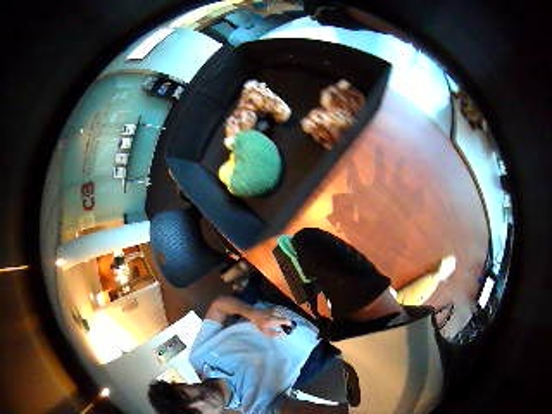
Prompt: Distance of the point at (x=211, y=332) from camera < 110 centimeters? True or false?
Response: true

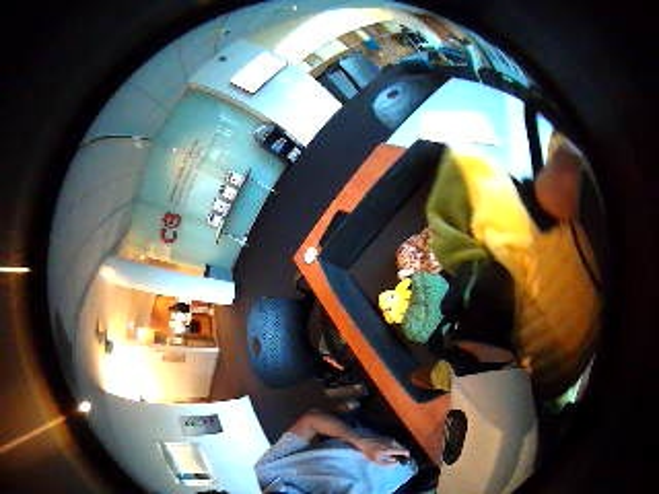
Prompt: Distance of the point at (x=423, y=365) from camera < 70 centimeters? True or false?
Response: true

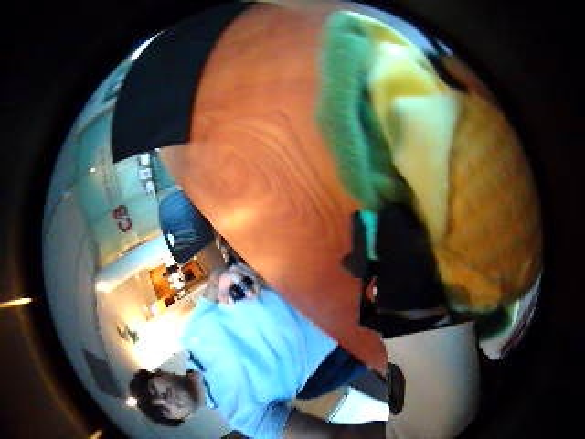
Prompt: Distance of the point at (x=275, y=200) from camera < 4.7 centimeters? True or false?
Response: false

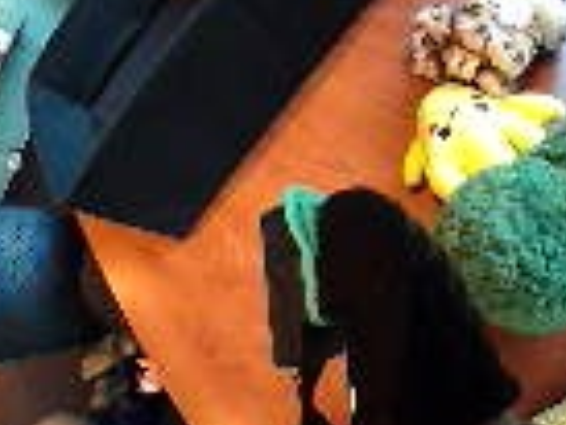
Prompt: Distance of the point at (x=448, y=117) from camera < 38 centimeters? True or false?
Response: true

